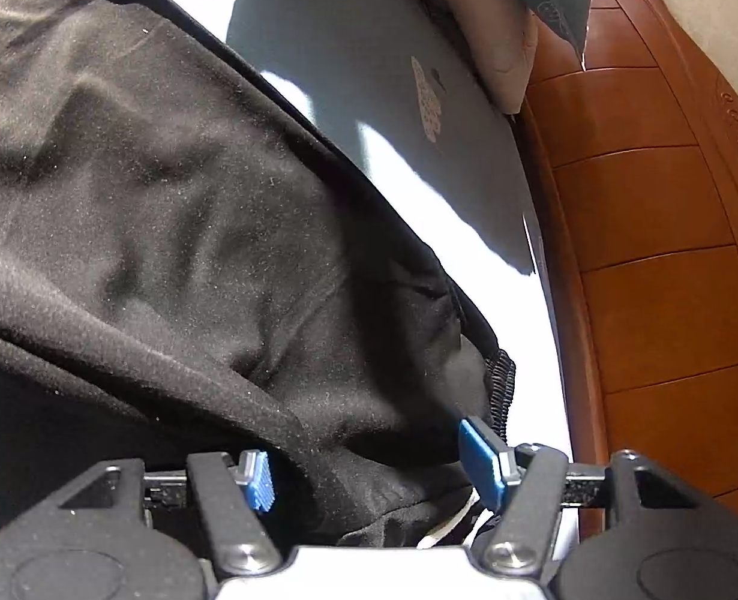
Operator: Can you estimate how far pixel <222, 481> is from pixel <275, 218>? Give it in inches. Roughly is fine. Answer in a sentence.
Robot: The real-world distance between pixel <275, 218> and pixel <222, 481> is approximately 7 inches.
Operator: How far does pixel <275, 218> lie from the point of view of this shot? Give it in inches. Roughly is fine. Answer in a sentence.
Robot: From the viewpoint of this photo, pixel <275, 218> is 9 inches away.
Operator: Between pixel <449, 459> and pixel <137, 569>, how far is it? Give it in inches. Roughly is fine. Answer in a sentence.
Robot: Pixel <137, 569> and pixel <449, 459> are 11 inches apart.
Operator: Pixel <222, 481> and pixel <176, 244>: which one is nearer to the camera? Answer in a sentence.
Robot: In the depth comparison of pixel <222, 481> and pixel <176, 244>, the closer one is pixel <222, 481>.
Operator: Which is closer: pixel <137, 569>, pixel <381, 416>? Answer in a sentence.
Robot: Of pixel <137, 569> and pixel <381, 416>, the shallower in depth is pixel <137, 569>.
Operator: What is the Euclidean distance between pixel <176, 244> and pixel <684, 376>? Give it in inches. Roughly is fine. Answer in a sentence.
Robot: The distance separating pixel <176, 244> and pixel <684, 376> is roughly 36 inches.
